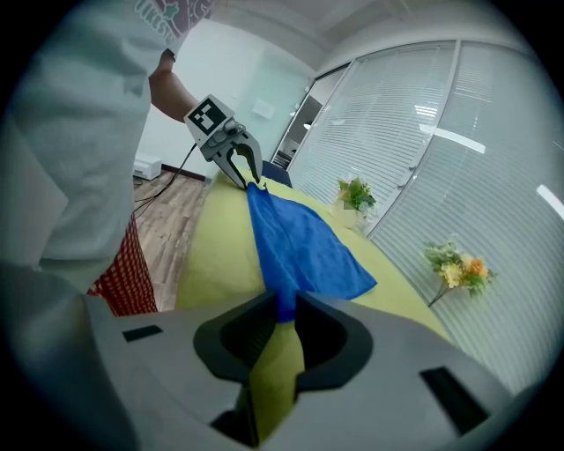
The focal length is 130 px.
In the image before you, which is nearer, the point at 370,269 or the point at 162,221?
the point at 370,269

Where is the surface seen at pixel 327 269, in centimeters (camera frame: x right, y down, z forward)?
(6.5, 6.7, 18.9)

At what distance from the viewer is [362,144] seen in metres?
0.659

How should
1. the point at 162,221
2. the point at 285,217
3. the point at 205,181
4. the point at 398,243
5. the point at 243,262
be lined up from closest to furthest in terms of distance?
the point at 243,262
the point at 285,217
the point at 398,243
the point at 162,221
the point at 205,181

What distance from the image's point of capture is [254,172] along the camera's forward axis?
11.15 inches

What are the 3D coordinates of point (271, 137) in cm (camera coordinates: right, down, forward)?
(-19.7, -137.6, 187.5)

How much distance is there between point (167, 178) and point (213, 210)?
219.8cm

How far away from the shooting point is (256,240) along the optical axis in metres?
0.165

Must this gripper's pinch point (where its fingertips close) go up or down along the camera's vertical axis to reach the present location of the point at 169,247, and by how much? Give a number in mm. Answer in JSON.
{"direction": "down", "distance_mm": 128}

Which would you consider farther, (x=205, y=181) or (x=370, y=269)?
(x=205, y=181)

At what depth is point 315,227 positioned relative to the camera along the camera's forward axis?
0.298 metres

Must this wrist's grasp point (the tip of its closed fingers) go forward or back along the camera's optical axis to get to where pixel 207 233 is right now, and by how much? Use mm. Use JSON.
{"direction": "forward", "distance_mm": 31}

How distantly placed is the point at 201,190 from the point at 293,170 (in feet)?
4.481

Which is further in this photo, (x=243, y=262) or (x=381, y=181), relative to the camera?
(x=381, y=181)

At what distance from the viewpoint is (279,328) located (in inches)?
3.86

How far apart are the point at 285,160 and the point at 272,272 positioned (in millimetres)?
2789

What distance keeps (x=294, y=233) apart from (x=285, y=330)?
0.499 feet

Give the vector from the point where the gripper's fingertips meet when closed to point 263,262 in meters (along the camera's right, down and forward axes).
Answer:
(-0.016, -0.012, 0.030)

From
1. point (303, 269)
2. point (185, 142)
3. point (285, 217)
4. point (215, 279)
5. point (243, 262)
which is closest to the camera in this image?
point (215, 279)

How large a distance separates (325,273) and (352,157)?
2.659 ft

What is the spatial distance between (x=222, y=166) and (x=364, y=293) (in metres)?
0.360

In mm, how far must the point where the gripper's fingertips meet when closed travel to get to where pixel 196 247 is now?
86

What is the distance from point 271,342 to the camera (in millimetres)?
81

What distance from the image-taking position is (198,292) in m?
0.085

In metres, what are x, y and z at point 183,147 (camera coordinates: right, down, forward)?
(-1.529, -1.174, 1.559)

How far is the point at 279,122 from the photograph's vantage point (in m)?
1.759

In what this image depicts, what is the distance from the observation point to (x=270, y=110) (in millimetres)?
1613
